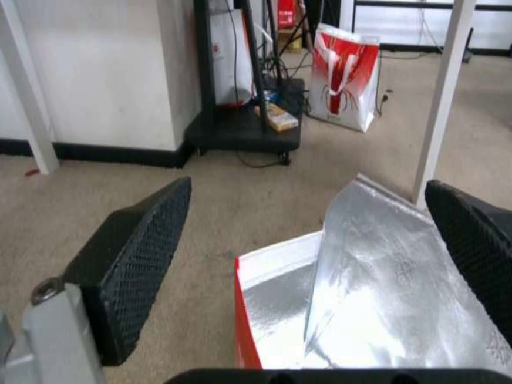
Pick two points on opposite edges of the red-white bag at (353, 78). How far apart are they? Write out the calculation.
Real size ≈ 28.3 cm
Opposite edges: (312, 75), (377, 80)
Size in pixels = √((377 - 312)² + (80 - 75)²) = 65 px
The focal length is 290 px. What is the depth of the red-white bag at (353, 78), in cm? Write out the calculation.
Distance from the camera = focal length · real size / size in pixels = 290 · 28.3 / 65 = 126.3 cm
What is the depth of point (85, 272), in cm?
6.5
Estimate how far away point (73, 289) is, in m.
0.06
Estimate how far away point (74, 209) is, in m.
0.81
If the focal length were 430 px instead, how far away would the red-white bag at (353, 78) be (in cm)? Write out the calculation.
Distance from the camera = focal length · real size / size in pixels = 430 · 28.3 / 65 = 187.2 cm
